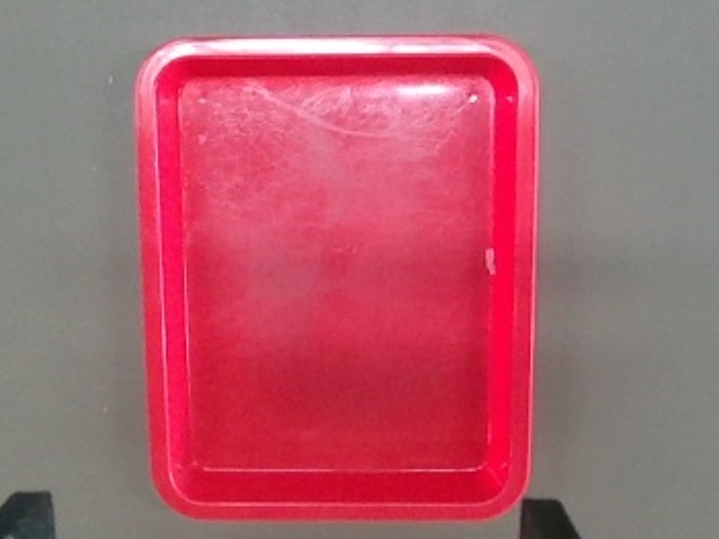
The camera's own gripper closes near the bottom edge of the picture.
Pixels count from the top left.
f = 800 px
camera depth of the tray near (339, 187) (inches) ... 22
